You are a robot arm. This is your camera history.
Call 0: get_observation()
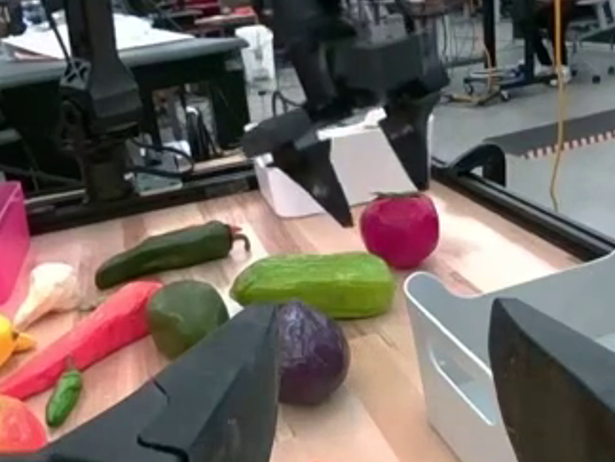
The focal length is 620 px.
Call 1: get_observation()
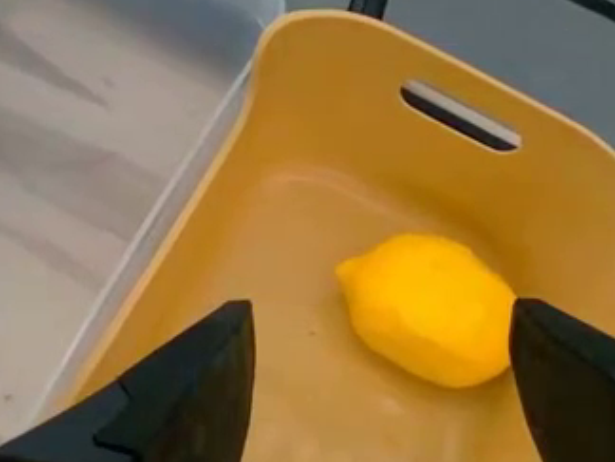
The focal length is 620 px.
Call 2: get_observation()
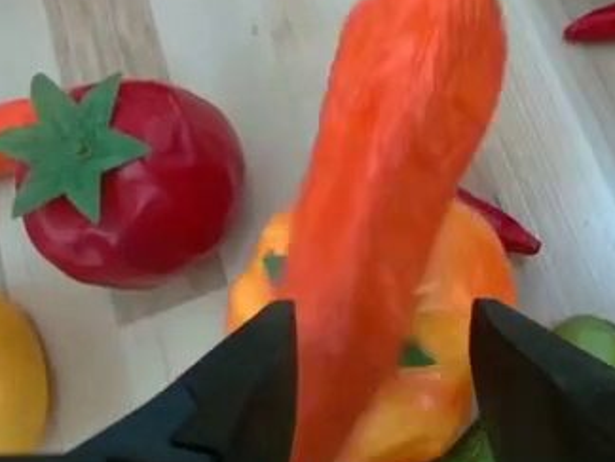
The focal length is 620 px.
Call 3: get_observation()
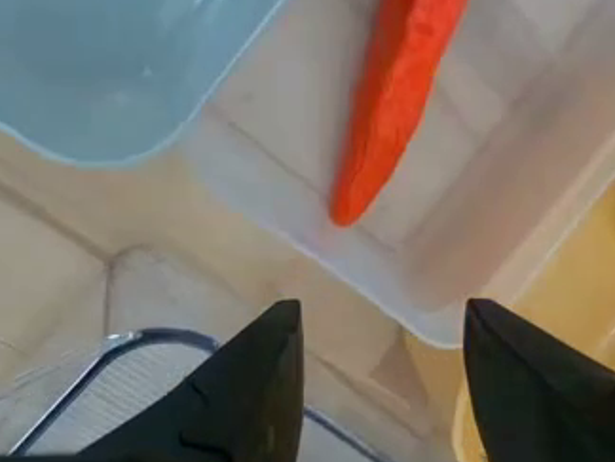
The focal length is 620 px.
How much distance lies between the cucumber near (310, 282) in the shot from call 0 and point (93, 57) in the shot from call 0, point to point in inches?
14.8 inches
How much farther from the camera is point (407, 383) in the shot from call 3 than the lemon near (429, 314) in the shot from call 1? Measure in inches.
3.3 inches
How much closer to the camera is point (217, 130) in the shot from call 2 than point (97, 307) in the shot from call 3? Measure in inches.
1.8 inches
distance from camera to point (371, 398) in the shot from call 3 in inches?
11.3 inches
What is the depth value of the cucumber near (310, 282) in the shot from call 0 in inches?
17.5 inches
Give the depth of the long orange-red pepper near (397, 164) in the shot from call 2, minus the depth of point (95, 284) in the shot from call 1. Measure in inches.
-4.2 inches
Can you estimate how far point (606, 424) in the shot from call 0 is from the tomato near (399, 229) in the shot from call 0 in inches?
17.1 inches
